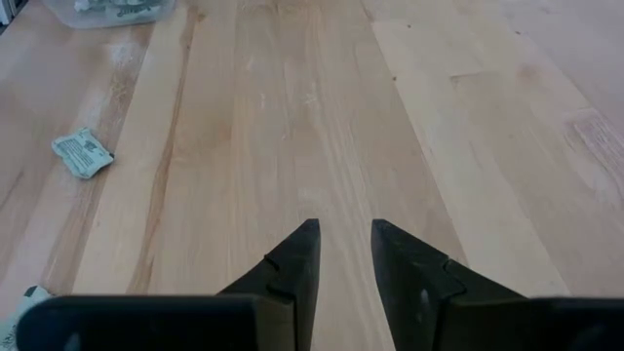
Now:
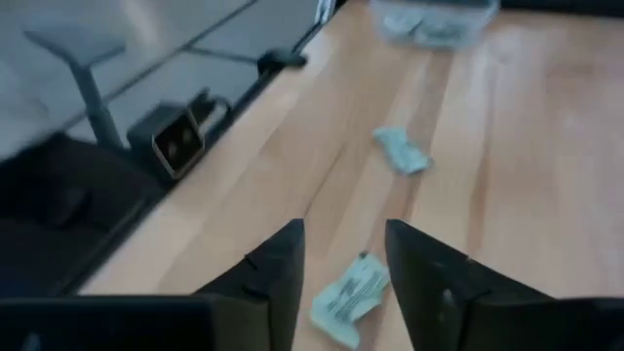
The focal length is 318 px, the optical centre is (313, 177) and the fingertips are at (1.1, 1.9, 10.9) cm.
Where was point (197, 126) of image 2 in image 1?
out of view
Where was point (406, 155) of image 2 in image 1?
[86, 158]
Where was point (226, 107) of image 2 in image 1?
out of view
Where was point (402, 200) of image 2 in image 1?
[83, 211]
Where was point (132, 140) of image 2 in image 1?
out of view
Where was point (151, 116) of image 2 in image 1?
out of view
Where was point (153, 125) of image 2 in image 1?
out of view
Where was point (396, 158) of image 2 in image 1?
[76, 165]
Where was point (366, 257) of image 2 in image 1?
[33, 294]
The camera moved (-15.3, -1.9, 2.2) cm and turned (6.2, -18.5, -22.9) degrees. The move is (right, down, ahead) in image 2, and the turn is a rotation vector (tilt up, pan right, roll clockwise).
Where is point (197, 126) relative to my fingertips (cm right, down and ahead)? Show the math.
Match in image 1: out of view, so can't triangulate
Estimated depth ≈ 26.8 cm
Right of the camera = (x - centre x) × depth / focal length = (197 - 313) × 26.8 / 318 = -9.8 cm
Down from the camera = (y - centre y) × depth / focal length = (126 - 177) × 26.8 / 318 = -4.3 cm
Offset = (right, down, depth) - fingertips = (-9.8, -4.3, 26.8) - (1.1, 1.9, 10.9) = (-10.9, -6.2, 15.9) cm
Would the fingertips close on that exact spot? no
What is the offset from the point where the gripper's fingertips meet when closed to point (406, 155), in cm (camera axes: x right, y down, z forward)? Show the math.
Match in image 1: (86, 158)
Lens distortion: small
With the camera's turn undone = (86, 158) rotated by (-6.2, 18.5, 22.9) degrees = (229, 137)
Parallax in x = 229 - 406 = -177 px
Pixels from centre = 229 - 313 = -84 px
Depth = (focal length × move right - pixels from centre × move ahead) / parallax = (318 × (-15.3) - (-84) × 2.2) / (-177) = (-4865.4 - (-184.8)) / (-177) = -4680.6 / (-177) = 26.4 cm
Right of the camera = (x - centre x) × depth / focal length = (406 - 313) × 26.4 / 318 = 7.7 cm
Down from the camera = (y - centre y) × depth / focal length = (155 - 177) × 26.4 / 318 = -1.8 cm
Offset = (right, down, depth) - fingertips = (7.7, -1.8, 26.4) - (1.1, 1.9, 10.9) = (6.6, -3.7, 15.5) cm
Would the fingertips close on that exact spot? no
